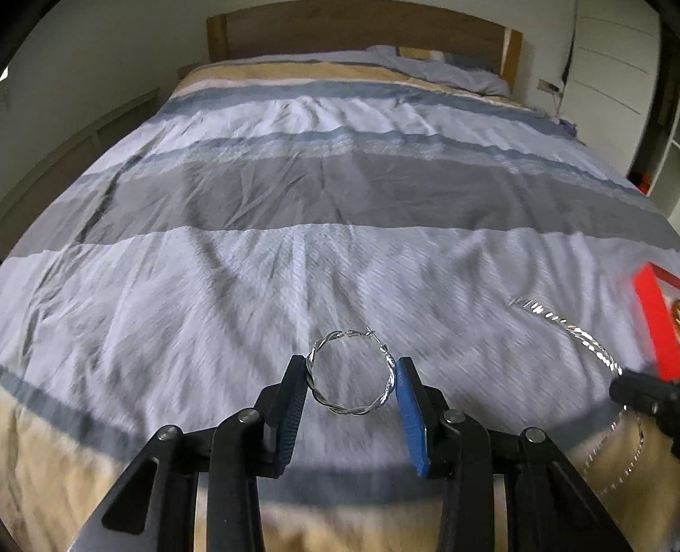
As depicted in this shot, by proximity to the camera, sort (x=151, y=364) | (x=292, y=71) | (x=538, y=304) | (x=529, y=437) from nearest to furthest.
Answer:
(x=529, y=437), (x=151, y=364), (x=538, y=304), (x=292, y=71)

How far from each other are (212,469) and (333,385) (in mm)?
101

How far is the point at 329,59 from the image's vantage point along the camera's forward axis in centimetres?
97.8

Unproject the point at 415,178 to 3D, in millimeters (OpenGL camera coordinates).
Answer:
(85, 112, -294)

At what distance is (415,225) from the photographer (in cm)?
23.3

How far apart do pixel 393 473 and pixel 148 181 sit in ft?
1.436

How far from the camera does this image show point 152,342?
0.505 ft

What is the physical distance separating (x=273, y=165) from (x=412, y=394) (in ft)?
1.016

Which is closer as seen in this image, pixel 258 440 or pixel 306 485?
pixel 258 440

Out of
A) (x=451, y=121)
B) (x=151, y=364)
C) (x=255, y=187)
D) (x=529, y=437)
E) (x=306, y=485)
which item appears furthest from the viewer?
(x=451, y=121)

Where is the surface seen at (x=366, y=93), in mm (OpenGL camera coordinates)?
(72, 534, -680)

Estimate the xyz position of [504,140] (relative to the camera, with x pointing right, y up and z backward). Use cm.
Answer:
(34.2, 29.4, -46.2)

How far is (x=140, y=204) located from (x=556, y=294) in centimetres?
45.6

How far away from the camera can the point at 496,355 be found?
15.0 cm

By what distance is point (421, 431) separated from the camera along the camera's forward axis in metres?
0.069

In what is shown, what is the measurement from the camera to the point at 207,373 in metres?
0.143

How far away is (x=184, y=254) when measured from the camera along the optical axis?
0.209 m

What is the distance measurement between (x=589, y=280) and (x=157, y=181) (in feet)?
1.764

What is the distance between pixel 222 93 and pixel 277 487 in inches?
43.10

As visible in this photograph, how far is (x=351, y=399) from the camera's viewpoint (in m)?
0.137

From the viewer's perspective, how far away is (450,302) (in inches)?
7.00

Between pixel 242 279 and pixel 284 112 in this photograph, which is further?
pixel 284 112

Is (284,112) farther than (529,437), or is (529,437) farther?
(284,112)
